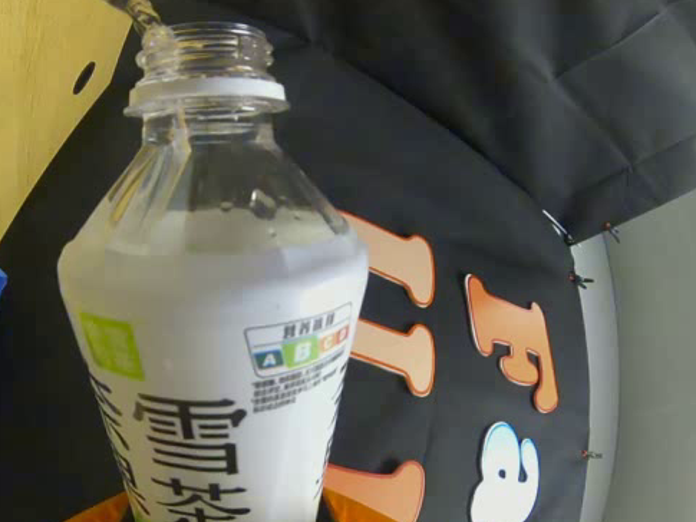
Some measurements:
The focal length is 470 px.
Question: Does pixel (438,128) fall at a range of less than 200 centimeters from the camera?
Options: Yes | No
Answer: Yes

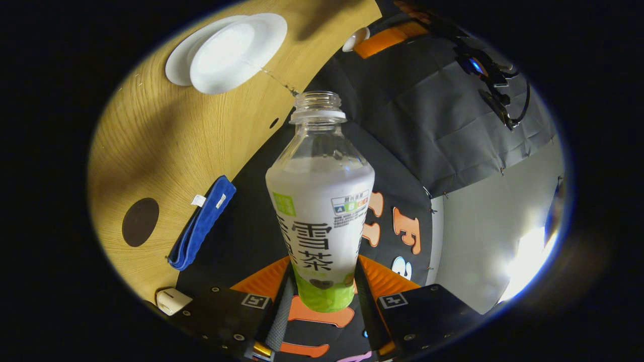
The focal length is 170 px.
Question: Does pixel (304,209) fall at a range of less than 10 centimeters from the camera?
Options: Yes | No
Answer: Yes

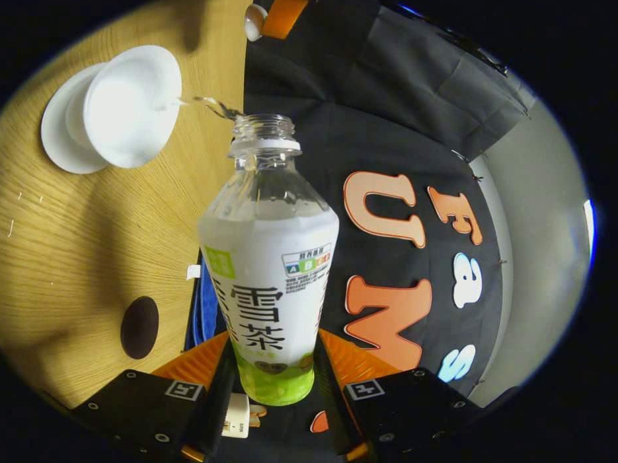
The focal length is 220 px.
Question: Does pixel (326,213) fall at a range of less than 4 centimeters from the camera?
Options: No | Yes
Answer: No

